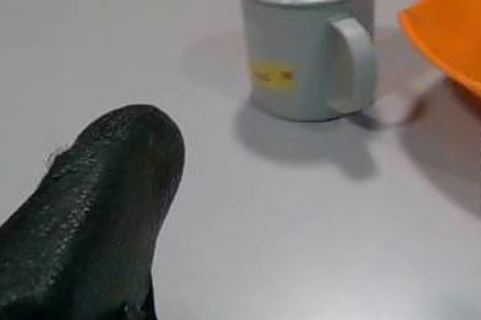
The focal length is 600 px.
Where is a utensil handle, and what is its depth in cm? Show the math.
Location: (357, 42)
Edges: (353, 18), (355, 111)
Span in pixels = √((355 − 353)² + (111 − 18)²) = 93 px
Actual span ≈ 4.8 cm
Distance from the camera = focal length × actual span ÷ span in pixels = 600 × 4.8 ÷ 93 = 31.0 cm
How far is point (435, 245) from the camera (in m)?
0.264
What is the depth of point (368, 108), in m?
0.351
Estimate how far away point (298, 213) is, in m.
0.287
